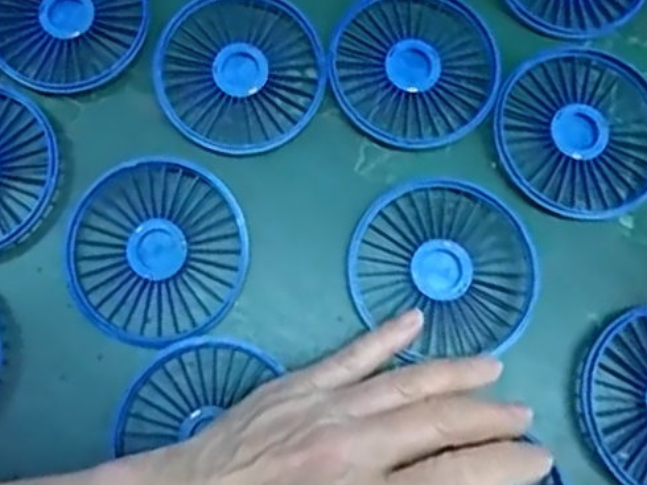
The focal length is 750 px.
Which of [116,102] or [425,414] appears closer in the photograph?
[425,414]

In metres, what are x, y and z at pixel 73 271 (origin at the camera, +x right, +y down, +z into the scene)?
(-0.124, 0.013, 0.367)

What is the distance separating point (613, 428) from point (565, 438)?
0.022 metres

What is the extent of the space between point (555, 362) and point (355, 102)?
15.9cm

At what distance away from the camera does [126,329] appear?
368 mm

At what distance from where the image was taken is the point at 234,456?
1.038ft

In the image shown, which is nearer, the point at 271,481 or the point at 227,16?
the point at 271,481

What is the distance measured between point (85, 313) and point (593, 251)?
10.02 inches

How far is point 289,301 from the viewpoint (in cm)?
37.7

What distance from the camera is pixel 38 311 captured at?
14.56 inches

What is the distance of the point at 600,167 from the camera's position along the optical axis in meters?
0.397

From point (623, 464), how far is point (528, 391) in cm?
5.1

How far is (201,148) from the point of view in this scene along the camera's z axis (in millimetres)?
380

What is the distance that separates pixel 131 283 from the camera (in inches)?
14.53

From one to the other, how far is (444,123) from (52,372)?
0.757 feet

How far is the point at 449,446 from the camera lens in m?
0.330

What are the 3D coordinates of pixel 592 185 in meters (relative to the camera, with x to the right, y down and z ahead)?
(0.136, -0.032, 0.394)

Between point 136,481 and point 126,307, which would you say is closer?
point 136,481

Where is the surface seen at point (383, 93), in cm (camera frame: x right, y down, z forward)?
(3.1, -8.0, 38.8)

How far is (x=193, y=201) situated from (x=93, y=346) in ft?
0.273

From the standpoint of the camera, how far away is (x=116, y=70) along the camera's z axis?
0.377 meters
